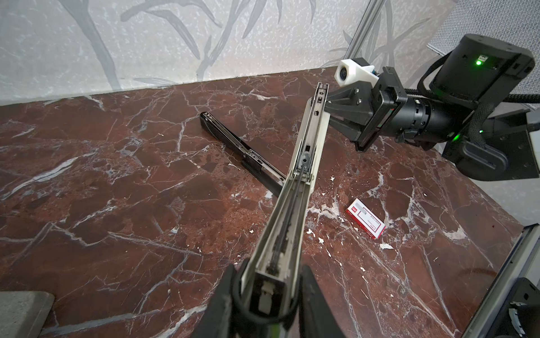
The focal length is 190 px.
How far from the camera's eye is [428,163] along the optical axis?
1.760ft

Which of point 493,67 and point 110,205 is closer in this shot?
point 493,67

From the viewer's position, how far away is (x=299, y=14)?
0.574 m

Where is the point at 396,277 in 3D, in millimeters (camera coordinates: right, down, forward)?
(226, 181, 334)

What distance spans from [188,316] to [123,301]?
0.278 feet

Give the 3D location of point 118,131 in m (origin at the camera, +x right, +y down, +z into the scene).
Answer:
(-0.307, -0.070, 0.385)

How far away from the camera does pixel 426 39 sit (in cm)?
57.8

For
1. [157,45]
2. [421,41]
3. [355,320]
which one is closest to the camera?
[355,320]

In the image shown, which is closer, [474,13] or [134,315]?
[134,315]

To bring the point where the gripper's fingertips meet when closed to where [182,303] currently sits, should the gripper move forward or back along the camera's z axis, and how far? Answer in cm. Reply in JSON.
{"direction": "forward", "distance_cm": 16.1}

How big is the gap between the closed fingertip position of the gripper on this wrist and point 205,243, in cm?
23.9

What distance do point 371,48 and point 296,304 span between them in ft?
2.895

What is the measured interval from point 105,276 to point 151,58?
44.5cm

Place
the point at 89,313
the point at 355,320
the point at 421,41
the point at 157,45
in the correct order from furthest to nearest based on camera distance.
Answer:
the point at 421,41 → the point at 157,45 → the point at 355,320 → the point at 89,313

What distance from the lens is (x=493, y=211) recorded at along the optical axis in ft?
1.579

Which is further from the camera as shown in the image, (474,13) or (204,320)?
(474,13)

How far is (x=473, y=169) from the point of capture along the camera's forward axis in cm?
24.1

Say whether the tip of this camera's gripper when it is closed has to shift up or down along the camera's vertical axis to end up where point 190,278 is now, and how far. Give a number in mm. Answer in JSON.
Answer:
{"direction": "down", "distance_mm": 97}

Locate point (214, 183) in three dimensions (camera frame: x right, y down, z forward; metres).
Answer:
(-0.105, 0.027, 0.365)

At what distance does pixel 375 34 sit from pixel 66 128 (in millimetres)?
929

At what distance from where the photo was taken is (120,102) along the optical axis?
16.89 inches

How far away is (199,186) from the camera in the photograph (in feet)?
1.166

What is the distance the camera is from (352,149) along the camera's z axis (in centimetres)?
50.2

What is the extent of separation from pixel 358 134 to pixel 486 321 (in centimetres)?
37.8

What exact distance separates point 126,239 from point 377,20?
927 millimetres

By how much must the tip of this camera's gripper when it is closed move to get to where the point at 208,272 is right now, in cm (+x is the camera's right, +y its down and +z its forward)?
(-8.9, 9.3, 18.7)

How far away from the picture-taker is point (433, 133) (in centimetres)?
26.6
